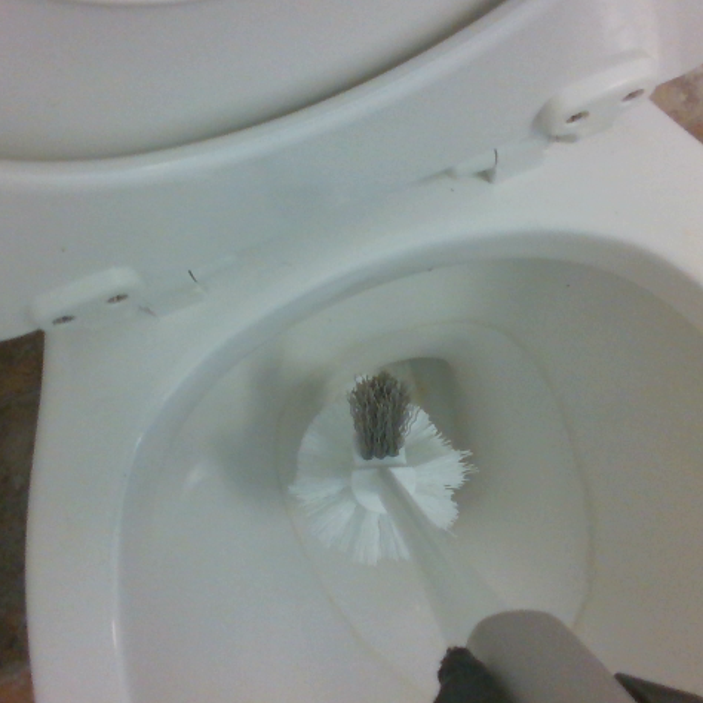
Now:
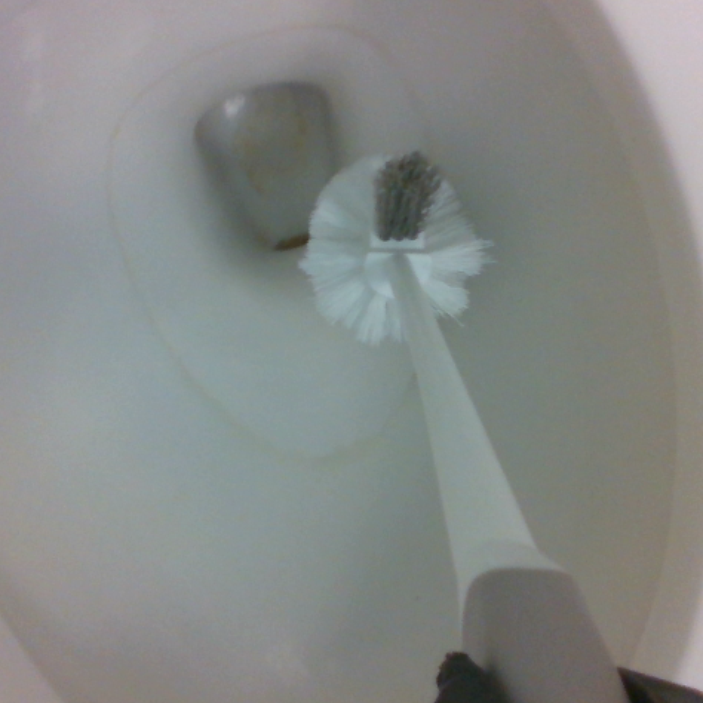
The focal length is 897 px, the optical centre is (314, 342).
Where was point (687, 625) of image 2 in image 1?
out of view
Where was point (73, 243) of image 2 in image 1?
[260, 507]
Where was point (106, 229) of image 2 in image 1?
[283, 490]
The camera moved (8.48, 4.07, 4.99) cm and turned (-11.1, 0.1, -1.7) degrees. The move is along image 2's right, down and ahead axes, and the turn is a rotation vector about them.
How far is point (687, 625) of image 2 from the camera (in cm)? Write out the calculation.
In image 1: out of view, so can't triangulate
Estimated depth ≈ 28.6 cm
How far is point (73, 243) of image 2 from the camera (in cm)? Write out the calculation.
In image 1: (260, 507)
Lens distortion: small
Without the rotation = (260, 507) rotated by (11.1, -0.1, 1.7) degrees = (257, 330)
Disparity in x = 257 - 73 = 184 px
Pixels from centre = 257 - 314 = -57 px
Depth = (focal length * move right - pixels from centre * move ahead) / disparity = (897 * 8.48 - (-57) * 4.99) / 184 = (7606.56 - (-284.43)) / 184 = 7890.99 / 184 = 42.9 cm
